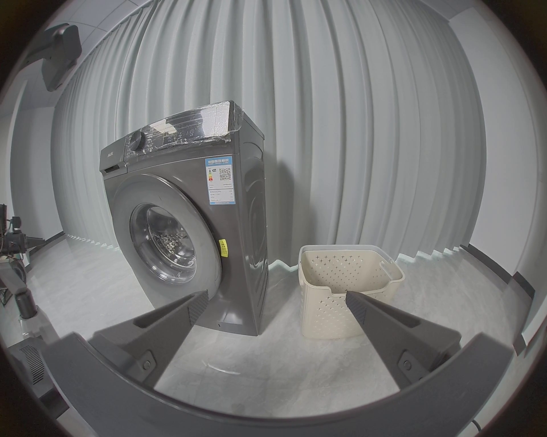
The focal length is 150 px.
farther from camera: pixel (177, 146) or pixel (171, 258)? Answer: Pixel (171, 258) is the farther one.
Please tell me the depth of pixel (184, 276) as seen from the camera. Answer: Depth: 47.8 centimeters.
I'm trying to figure out if pixel (226, 198) or pixel (340, 98) is closer to the camera. Which? Answer: Pretty sure it's pixel (226, 198).
How far from pixel (171, 258) is pixel (340, 98)? Answer: The distance is about 116.5 centimeters.
What's the range from the camera to pixel (258, 283)? Answer: About 53.5 centimeters.
